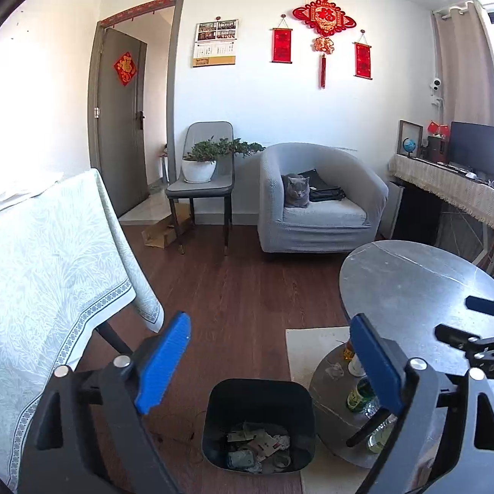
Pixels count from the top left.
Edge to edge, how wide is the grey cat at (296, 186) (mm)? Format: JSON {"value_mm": 128}
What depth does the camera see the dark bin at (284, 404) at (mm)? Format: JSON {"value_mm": 512}
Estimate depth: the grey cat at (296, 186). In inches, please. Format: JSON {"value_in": 44.4}
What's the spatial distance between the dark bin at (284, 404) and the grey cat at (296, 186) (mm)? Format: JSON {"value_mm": 954}
